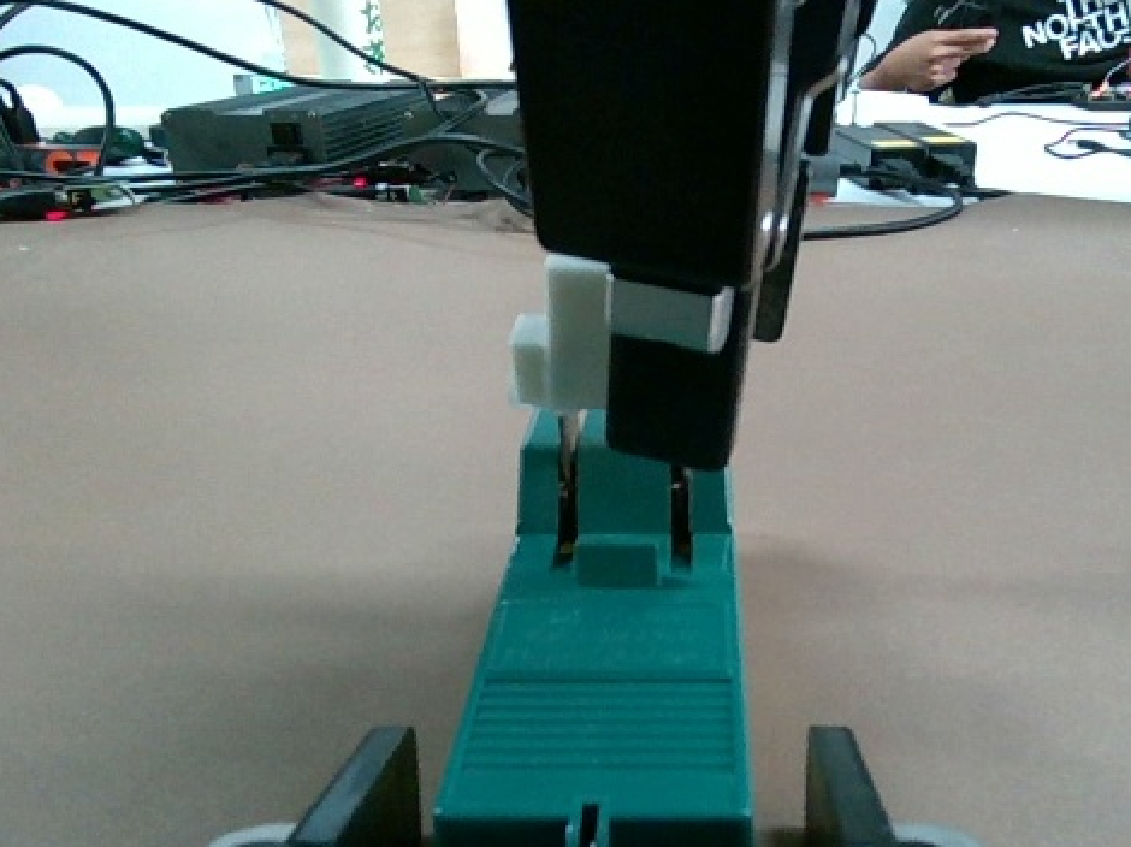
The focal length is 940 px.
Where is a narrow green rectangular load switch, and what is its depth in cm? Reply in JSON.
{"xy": [595, 797], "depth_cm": 12.7}
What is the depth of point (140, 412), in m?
0.319
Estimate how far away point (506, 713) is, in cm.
14.1
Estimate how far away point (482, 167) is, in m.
0.577
